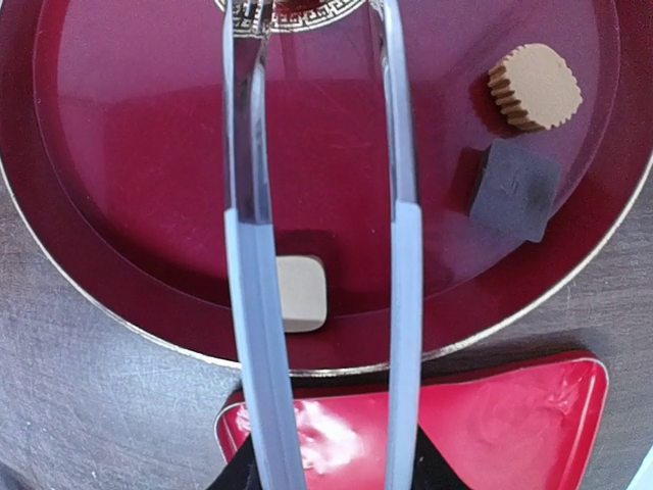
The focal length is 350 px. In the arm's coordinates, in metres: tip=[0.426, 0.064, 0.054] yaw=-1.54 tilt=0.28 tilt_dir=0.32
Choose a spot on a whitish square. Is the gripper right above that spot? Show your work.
Whitish square: pixel (301, 292)
Going straight down, the gripper lands at: (344, 365)
Gap right in the picture ≈ -0.013 m
Gap up in the picture ≈ 0.034 m
Picture right, in the arm's axes = (cos(yaw), sin(yaw)) = (cos(-1.54), sin(-1.54)) = (0.031, -1.000)
Picture up, in the arm's axes = (-sin(yaw), cos(yaw)) = (1.000, 0.031)
Move = gap right × picture right + gap up × picture up = -0.013 × (0.031, -1.000) + 0.034 × (1.000, 0.031) = (0.034, 0.014) m
Target = tip + move = (0.426, 0.064) + (0.034, 0.014) = (0.460, 0.078) m
Distance to move = √(0.034² + 0.014²) = 0.037 m
Lined up (within 0.02 m)? 0.037 ≥ 0.02, so no
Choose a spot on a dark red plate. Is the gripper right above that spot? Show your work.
Dark red plate: pixel (123, 204)
Going straight down, the gripper lands at: (344, 365)
Gap right in the picture ≈ -0.089 m
Gap up in the picture ≈ 0.066 m
Picture right, in the arm's axes = (cos(yaw), sin(yaw)) = (cos(-1.54), sin(-1.54)) = (0.031, -1.000)
Picture up, in the arm's axes = (-sin(yaw), cos(yaw)) = (1.000, 0.031)
Move = gap right × picture right + gap up × picture up = -0.089 × (0.031, -1.000) + 0.066 × (1.000, 0.031) = (0.063, 0.091) m
Target = tip + move = (0.426, 0.064) + (0.063, 0.091) = (0.489, 0.155) m
Distance to move = √(0.063² + 0.091²) = 0.111 m
Lined up (within 0.02 m)? 0.111 ≥ 0.02, so no
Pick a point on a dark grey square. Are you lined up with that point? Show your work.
Dark grey square: pixel (515, 190)
Going straight down, the gripper lands at: (344, 365)
Gap right in the picture ≈ 0.055 m
Gap up in the picture ≈ 0.068 m
Picture right, in the arm's axes = (cos(yaw), sin(yaw)) = (cos(-1.54), sin(-1.54)) = (0.031, -1.000)
Picture up, in the arm's axes = (-sin(yaw), cos(yaw)) = (1.000, 0.031)
Move = gap right × picture right + gap up × picture up = 0.055 × (0.031, -1.000) + 0.068 × (1.000, 0.031) = (0.070, -0.053) m
Target = tip + move = (0.426, 0.064) + (0.070, -0.053) = (0.496, 0.011) m
Distance to move = √(0.070² + (-0.053)²) = 0.088 m
Lined up (within 0.02 m)? 0.088 ≥ 0.02, so no
